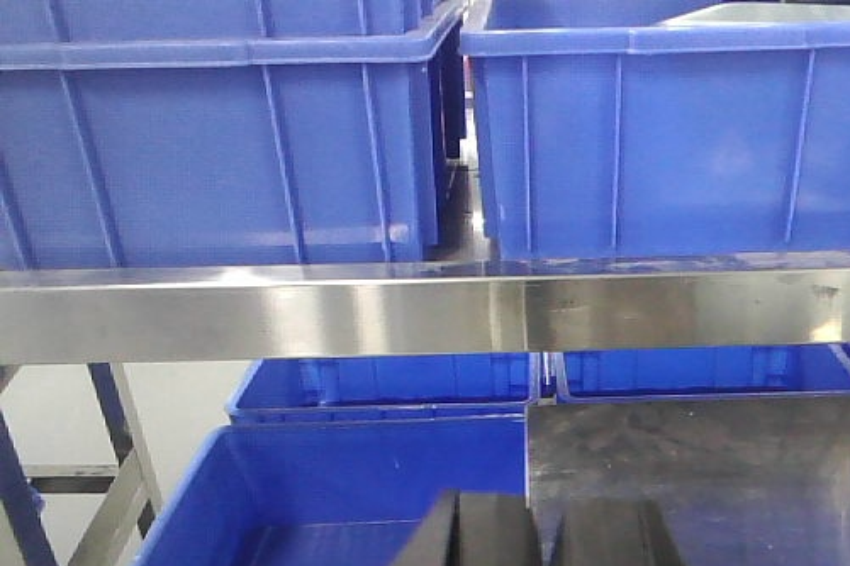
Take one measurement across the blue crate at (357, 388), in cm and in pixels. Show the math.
True size: about 43.3 cm
Edge pixels: (236, 392), (541, 383)
Apparent size = sqrt((541 - 236)^2 + (392 - 383)^2) = 305 px
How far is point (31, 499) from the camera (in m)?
0.729
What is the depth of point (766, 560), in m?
0.475
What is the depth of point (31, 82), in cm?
57.2
